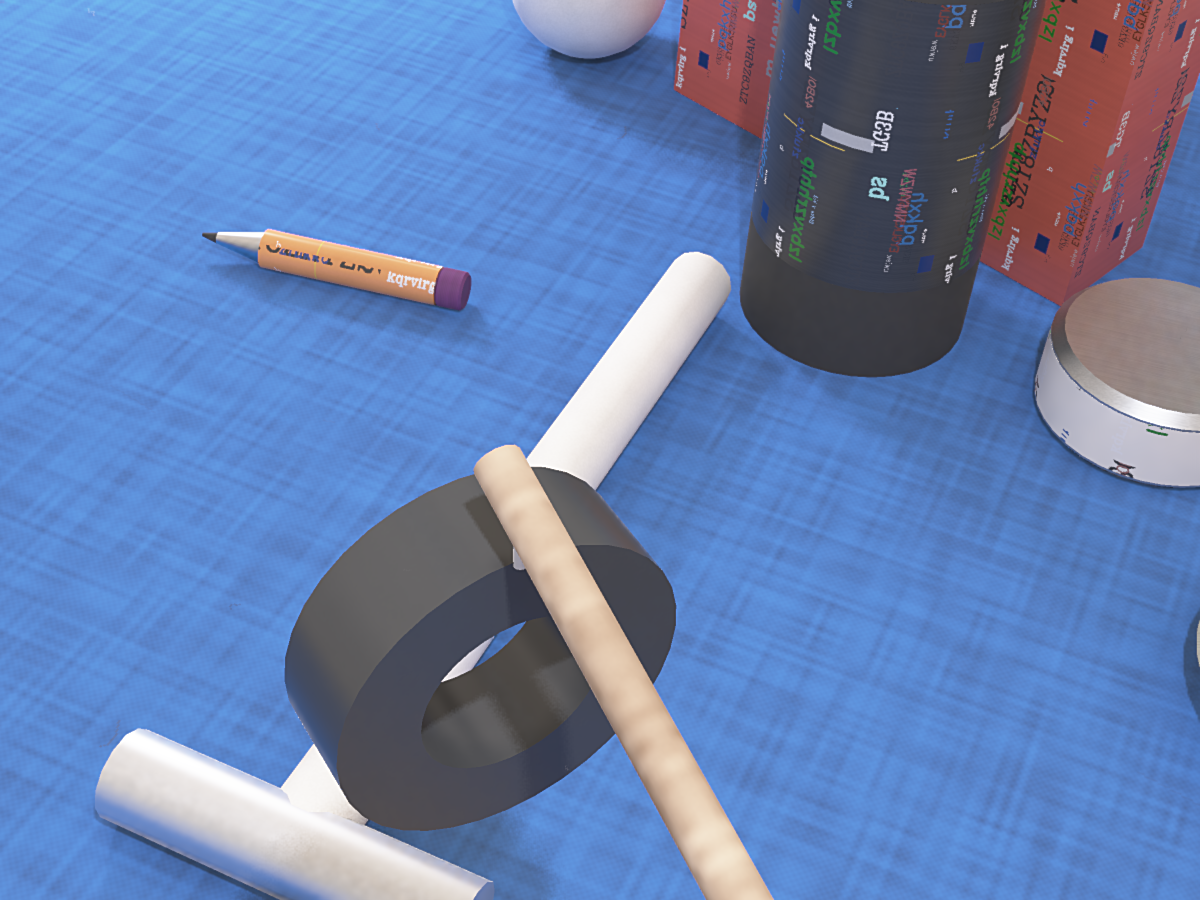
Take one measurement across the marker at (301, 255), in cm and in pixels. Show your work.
Actual size ≈ 11.0 cm
Edge pixels: (202, 234), (469, 292)
Apparent size = √((469 − 202)² + (292 − 234)²) = 273 px
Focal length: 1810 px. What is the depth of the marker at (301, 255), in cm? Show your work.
Depth = focal length × actual size / apparent size = 1810 × 11.0 / 273 = 72.9 cm
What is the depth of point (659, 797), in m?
0.232
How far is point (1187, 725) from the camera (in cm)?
56.4
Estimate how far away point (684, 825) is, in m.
0.229
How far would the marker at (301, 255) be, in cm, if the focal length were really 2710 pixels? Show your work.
Depth = focal length × actual size / apparent size = 2710 × 11.0 / 273 = 109.2 cm
